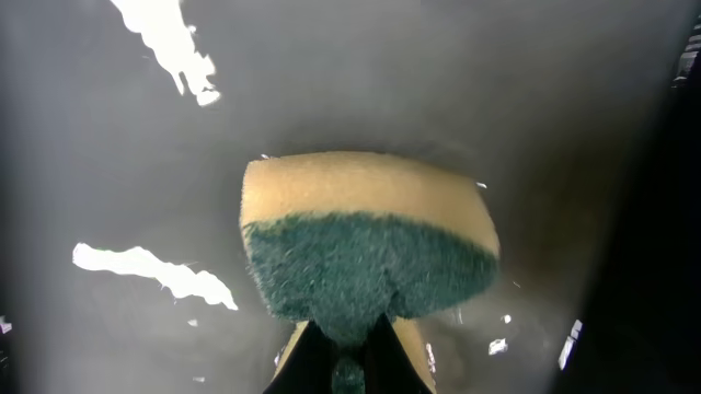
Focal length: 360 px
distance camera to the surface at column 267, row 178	8.4 centimeters
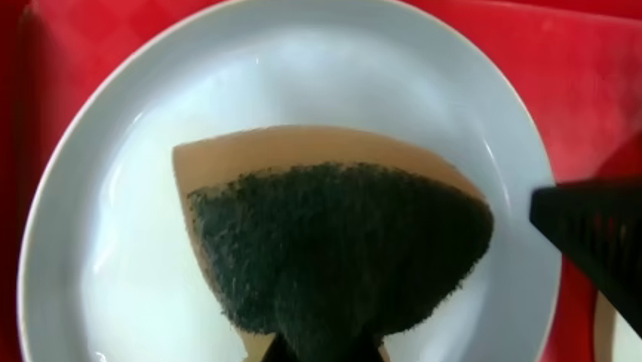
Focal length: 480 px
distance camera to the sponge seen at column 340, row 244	7.9 centimeters
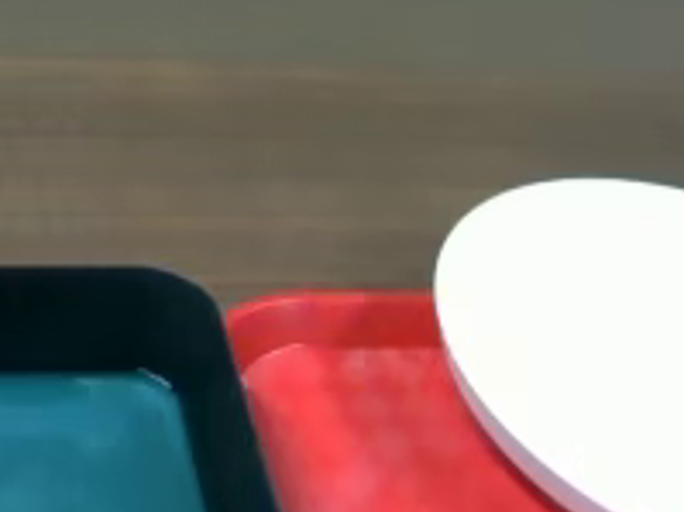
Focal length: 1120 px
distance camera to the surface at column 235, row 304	43.5 centimeters
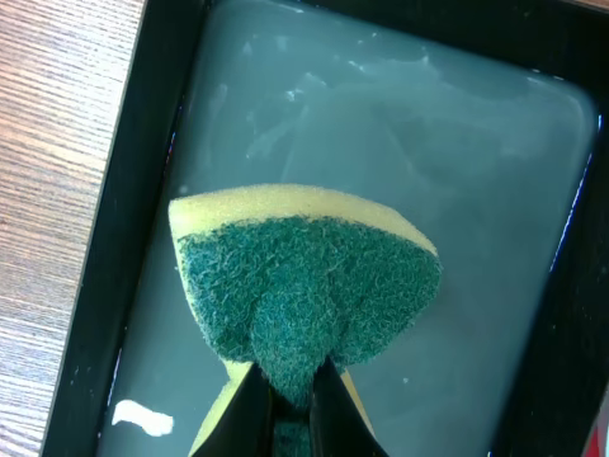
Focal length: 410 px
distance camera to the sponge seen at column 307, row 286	8.0 centimeters
